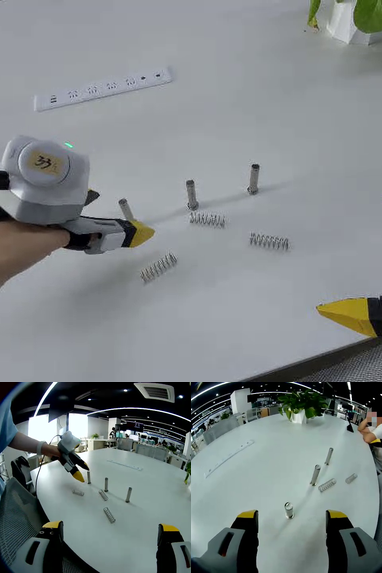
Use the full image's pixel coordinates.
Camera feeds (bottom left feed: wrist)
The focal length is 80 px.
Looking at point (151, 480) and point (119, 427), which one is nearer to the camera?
point (151, 480)

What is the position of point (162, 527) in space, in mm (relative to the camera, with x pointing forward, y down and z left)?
(67, 64, -82)

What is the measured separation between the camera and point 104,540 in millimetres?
163

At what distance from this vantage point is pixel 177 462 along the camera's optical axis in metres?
1.67

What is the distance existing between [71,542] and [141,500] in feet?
0.90

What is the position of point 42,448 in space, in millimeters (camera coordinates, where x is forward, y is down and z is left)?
(266, -115, 212)

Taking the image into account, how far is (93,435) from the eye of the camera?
4.12 metres

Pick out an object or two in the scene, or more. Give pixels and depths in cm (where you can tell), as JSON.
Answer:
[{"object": "springs", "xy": [109, 515], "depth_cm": 22.2}, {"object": "mesh chair", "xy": [14, 541]}, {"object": "pins", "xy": [106, 484], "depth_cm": 31.8}]

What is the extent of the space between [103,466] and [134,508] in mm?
394

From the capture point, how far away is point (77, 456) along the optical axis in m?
0.36

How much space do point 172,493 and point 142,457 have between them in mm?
674

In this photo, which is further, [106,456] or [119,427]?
[119,427]

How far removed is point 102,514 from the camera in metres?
0.24

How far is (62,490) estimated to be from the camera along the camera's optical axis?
351 millimetres

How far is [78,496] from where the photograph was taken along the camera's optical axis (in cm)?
31.6

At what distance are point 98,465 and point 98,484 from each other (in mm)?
245

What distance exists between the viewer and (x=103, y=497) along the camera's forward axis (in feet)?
0.98

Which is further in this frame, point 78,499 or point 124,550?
point 78,499
